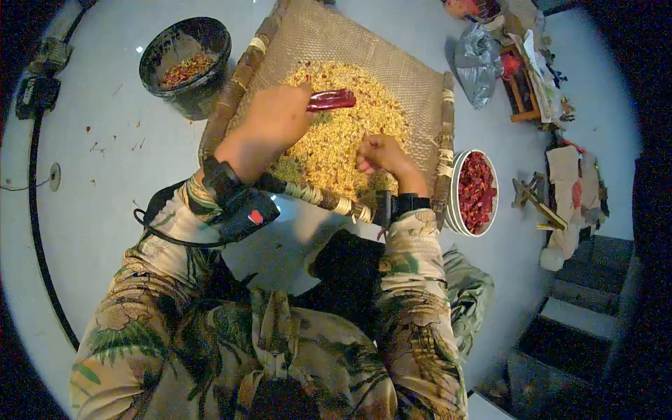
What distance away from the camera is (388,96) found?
52.7 cm

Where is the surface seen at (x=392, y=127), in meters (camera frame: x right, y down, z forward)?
(0.182, -0.209, 0.511)

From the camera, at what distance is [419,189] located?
347 millimetres

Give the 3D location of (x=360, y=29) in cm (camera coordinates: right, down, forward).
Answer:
(11.7, -54.1, 47.8)

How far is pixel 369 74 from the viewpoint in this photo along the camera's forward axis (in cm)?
51.0

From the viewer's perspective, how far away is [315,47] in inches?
17.83

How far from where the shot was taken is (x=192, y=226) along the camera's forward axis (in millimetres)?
205

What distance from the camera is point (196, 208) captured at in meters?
0.207

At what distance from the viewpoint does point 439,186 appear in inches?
19.14

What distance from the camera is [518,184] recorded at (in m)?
1.192

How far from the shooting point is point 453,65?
0.886 metres
